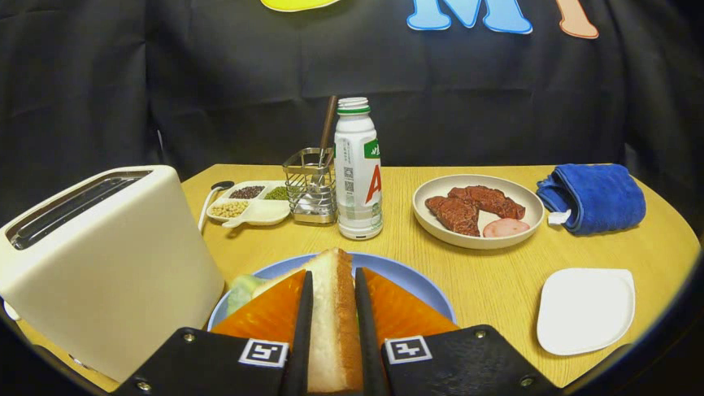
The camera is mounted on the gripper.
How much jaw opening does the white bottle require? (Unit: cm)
5 cm.
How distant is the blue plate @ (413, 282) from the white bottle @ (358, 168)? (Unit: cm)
16 cm.
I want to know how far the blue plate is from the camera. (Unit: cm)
22 cm.
